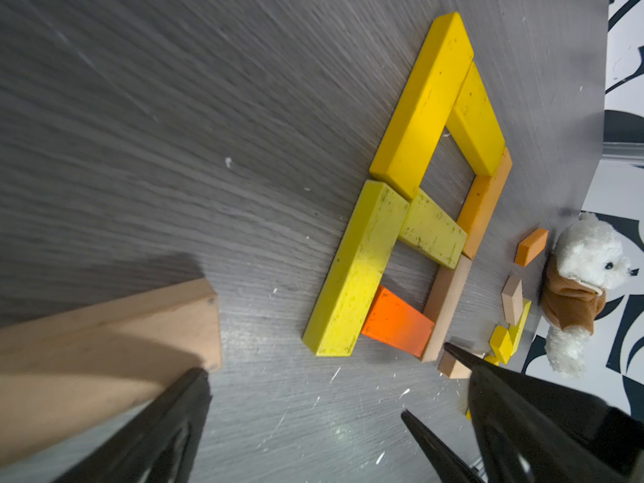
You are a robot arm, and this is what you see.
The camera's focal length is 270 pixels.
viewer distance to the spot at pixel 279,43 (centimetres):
9.8
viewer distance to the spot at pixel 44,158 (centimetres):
7.0
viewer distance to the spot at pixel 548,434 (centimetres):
6.4
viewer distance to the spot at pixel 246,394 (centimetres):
13.2
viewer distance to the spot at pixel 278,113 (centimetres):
10.5
